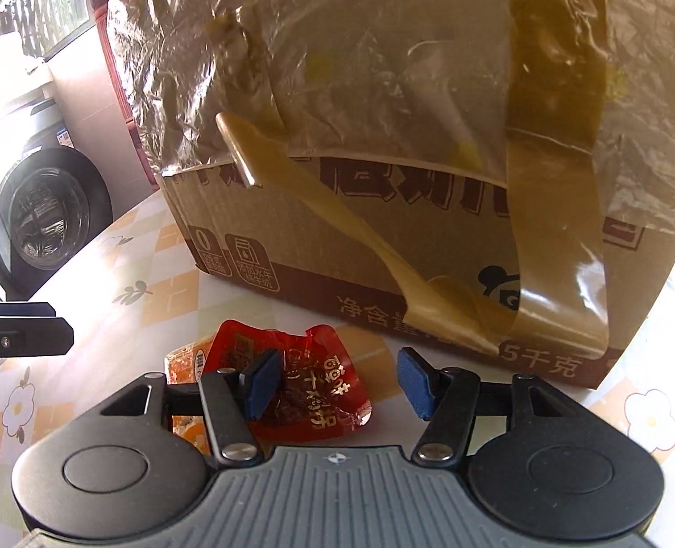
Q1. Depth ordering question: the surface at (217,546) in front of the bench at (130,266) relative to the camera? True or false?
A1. true

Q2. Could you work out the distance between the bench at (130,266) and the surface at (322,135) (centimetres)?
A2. 27.9

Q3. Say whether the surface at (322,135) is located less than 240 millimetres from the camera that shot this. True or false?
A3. true

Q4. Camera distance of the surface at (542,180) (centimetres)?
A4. 7.0

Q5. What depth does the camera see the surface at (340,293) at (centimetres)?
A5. 17.4

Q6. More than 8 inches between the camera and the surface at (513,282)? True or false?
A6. false

